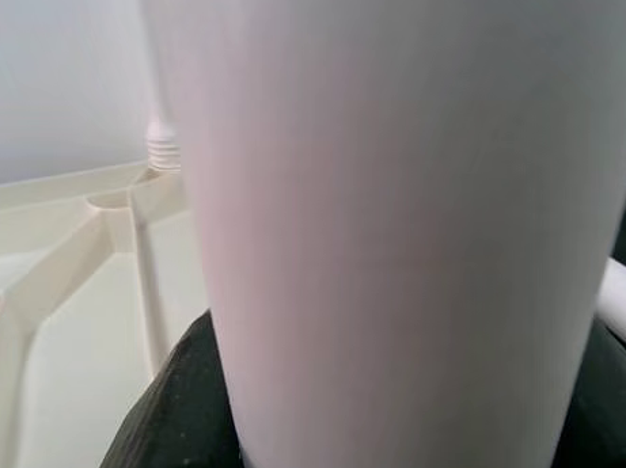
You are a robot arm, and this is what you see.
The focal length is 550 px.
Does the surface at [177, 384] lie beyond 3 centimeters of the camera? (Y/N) Y
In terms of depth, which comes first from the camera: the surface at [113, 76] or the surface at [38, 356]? The surface at [38, 356]
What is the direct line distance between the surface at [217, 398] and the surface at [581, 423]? 4.0 centimeters
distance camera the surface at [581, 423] 5.6 centimeters
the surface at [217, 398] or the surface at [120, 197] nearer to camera The surface at [217, 398]
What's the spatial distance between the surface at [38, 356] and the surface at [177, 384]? 23.5 centimeters
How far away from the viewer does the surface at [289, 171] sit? 5.1 centimeters
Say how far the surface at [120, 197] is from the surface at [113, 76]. 8.5 centimeters
